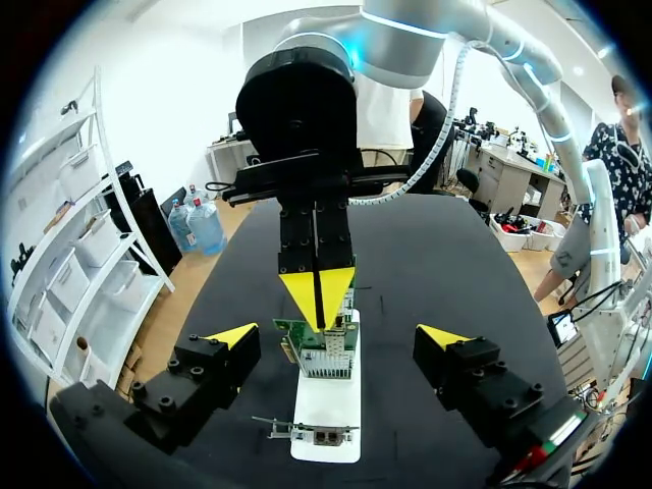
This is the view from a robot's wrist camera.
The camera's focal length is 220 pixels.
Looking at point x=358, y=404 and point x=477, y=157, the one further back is point x=477, y=157.
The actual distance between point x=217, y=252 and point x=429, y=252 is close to 5.7 feet.
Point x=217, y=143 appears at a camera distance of 7.4 feet.
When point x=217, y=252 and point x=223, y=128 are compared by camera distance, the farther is point x=223, y=128.
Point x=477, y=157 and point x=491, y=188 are 1.3 feet apart.
